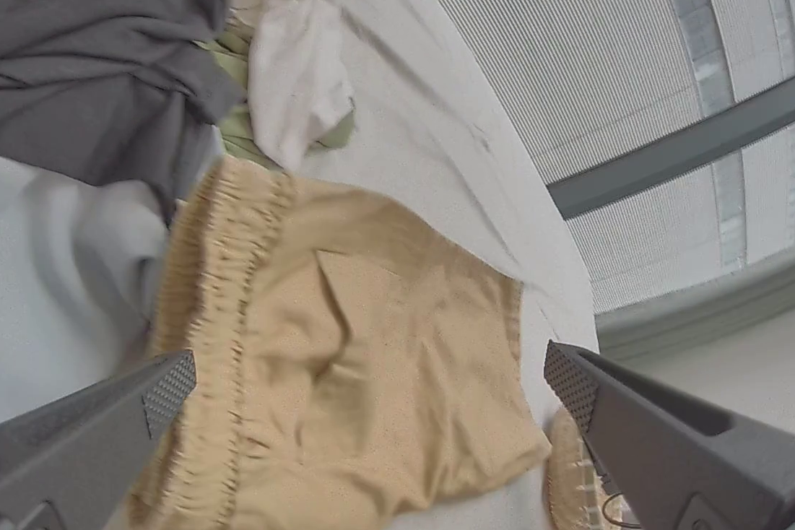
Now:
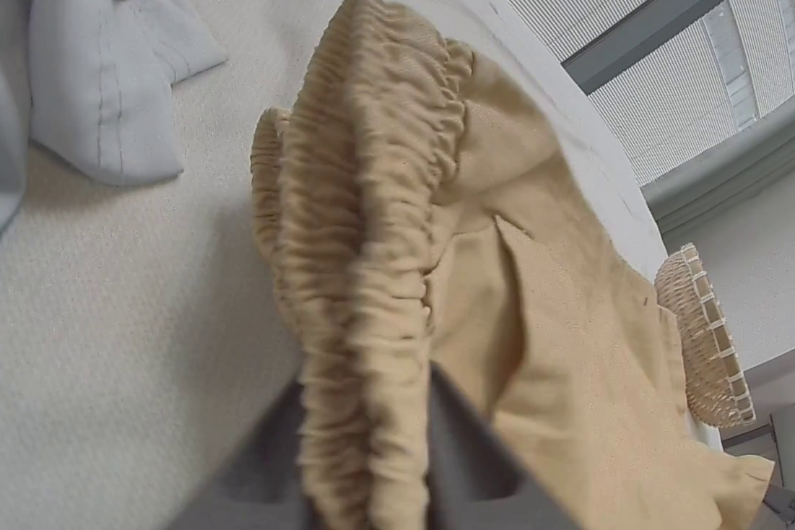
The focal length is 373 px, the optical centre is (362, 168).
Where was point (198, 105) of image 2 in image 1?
hidden
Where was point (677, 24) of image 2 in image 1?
[678, 164]
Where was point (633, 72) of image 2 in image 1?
[628, 199]
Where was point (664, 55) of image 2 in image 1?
[661, 189]
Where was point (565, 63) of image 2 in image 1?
[566, 177]
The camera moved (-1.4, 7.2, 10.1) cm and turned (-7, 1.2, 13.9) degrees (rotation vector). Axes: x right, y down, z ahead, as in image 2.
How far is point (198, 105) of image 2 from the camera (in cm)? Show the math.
In image 1: hidden, so can't triangulate
Estimated depth ≈ 10.8 cm
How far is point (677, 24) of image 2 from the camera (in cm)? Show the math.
In image 1: (678, 164)
Lens distortion: too large to triangulate
Estimated depth ≈ 98.2 cm
